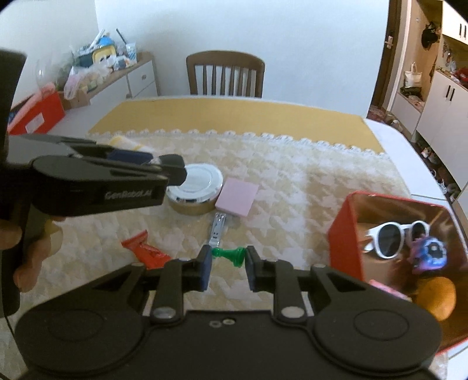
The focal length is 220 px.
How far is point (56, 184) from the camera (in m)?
0.076
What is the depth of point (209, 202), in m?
0.259
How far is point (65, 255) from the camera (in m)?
0.220
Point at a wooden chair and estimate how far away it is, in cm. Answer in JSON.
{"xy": [225, 73], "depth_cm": 100.9}
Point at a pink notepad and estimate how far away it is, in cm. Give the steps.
Pixel: (237, 197)
Opposite edges: (221, 190), (252, 202)
Apparent size = √((252 − 221)² + (202 − 190)²) = 33 px
Physical size ≈ 4.1 cm
Depth = focal length × physical size ÷ apparent size = 220 × 4.1 ÷ 33 = 27.3 cm
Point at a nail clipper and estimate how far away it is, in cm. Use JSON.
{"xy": [216, 229], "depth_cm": 24.7}
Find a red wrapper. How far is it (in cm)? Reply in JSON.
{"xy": [146, 251], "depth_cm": 21.0}
